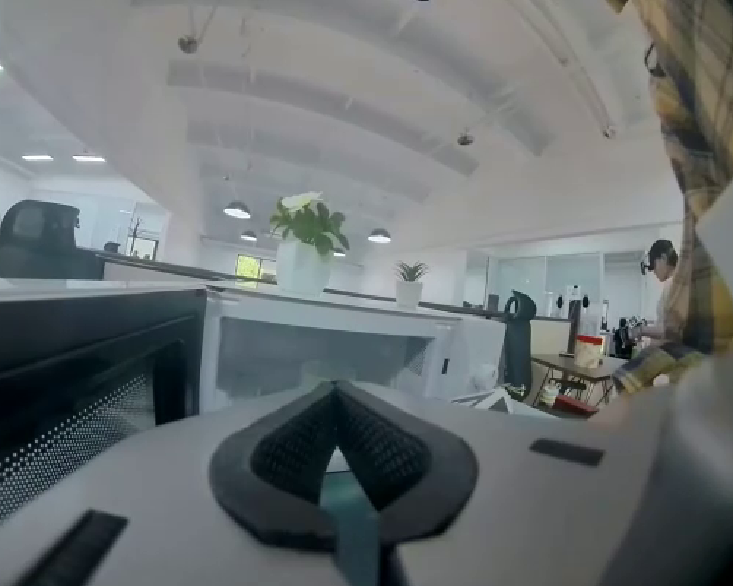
Measure how much further back the spot at (352, 271) is relative to the spot at (424, 133). (Unit: cm)
approx. 298 centimetres

Estimate depth: the spot at (240, 176). (Unit: cm)
approx. 373 centimetres

How far away does the spot at (269, 130) sit from the point where this was shot? (Unit: cm)
approx. 282 centimetres

Compute the depth of the spot at (511, 168) in camera coordinates. (Unit: cm)
approx. 325 centimetres

The spot at (418, 116) is how far from the camera? (Unit: cm)
approx. 259 centimetres

the depth at the spot at (247, 84)? (Unit: cm)
approx. 195 centimetres

The spot at (240, 176) is how far from the spot at (424, 133)? (Unit: cm)
approx. 368 centimetres

Next, the distance between the spot at (247, 84) and the spot at (511, 168). (Unit: cm)
approx. 446 centimetres

